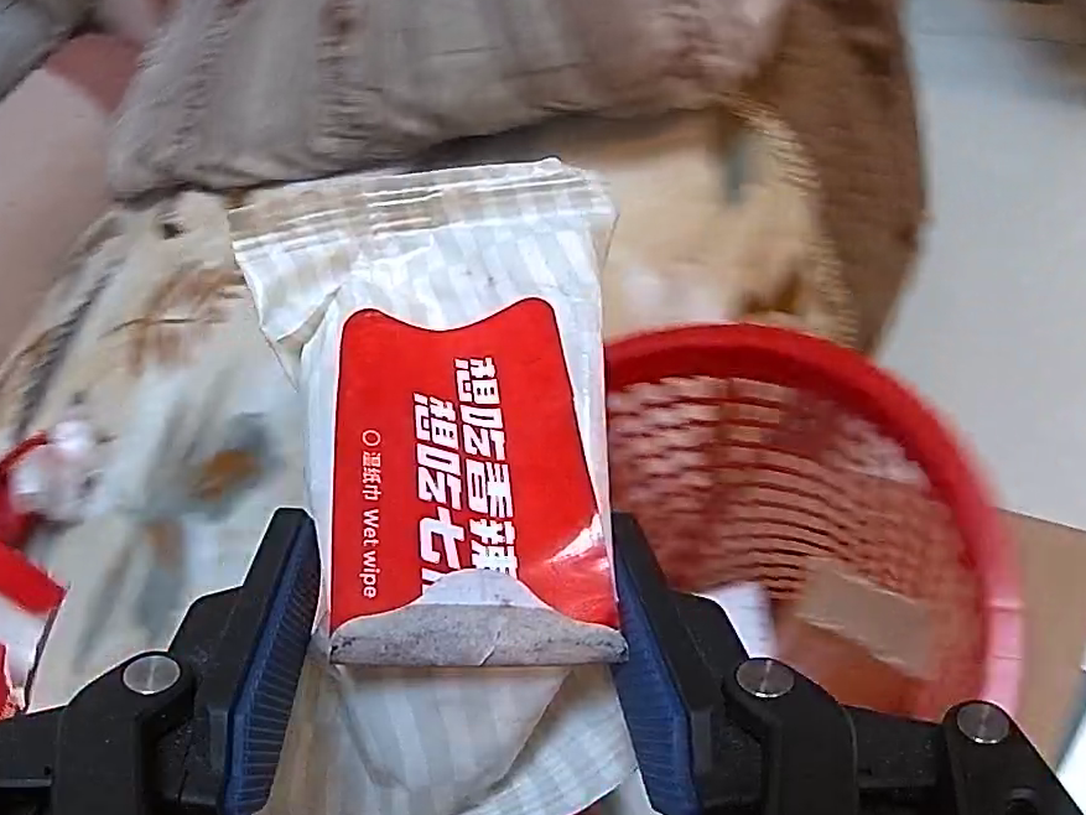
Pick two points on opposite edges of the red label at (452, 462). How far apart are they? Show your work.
Real size ~ 3.7 cm
Endpoints: (334, 463), (585, 461)
Apparent size = sqrt((585 - 334)**2 + (463 - 461)**2) = 251 px
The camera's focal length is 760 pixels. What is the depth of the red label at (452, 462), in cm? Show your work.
Distance = focal length * real size / apparent size = 760 * 3.7 / 251 = 11.2 cm
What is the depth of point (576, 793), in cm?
10.3
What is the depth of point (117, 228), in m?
0.793
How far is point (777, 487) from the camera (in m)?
0.228
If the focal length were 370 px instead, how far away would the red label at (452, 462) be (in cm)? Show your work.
Distance = focal length * real size / apparent size = 370 * 3.7 / 251 = 5.5 cm
